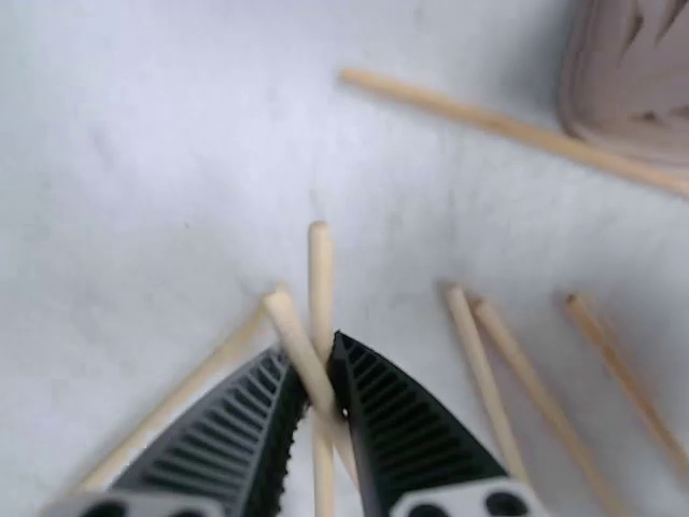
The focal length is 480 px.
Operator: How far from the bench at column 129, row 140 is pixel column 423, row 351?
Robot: They're about 11.7 cm apart.
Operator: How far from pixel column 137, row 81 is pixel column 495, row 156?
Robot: They're about 11.3 cm apart.
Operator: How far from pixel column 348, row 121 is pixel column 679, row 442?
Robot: They're about 15.4 cm apart.
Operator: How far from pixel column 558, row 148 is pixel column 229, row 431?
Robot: They're about 12.2 cm apart.
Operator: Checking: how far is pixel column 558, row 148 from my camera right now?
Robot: About 14.8 cm from the camera.
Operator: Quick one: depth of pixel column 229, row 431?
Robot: Its depth is about 9.2 cm.
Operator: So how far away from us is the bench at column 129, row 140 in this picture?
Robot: Depth: 15.5 cm.
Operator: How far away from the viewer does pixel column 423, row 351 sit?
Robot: Approximately 16.2 cm.
